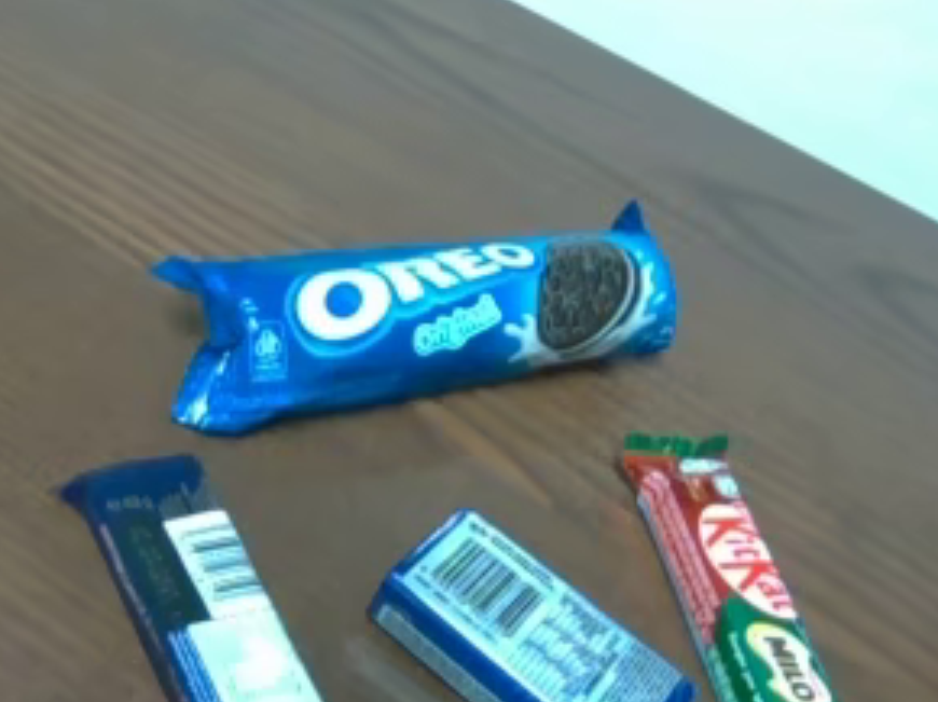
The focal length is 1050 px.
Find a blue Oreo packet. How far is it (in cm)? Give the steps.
Location: (380, 325)
Edge pixels: (413, 247), (429, 388)
Size in pixels = √((429 − 413)² + (388 − 247)²) = 142 px
Physical size ≈ 4.2 cm
Depth = focal length × physical size / size in pixels = 1050 × 4.2 / 142 = 31.1 cm
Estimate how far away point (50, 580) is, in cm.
25.5
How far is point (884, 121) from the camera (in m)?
0.559
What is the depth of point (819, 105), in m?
0.567
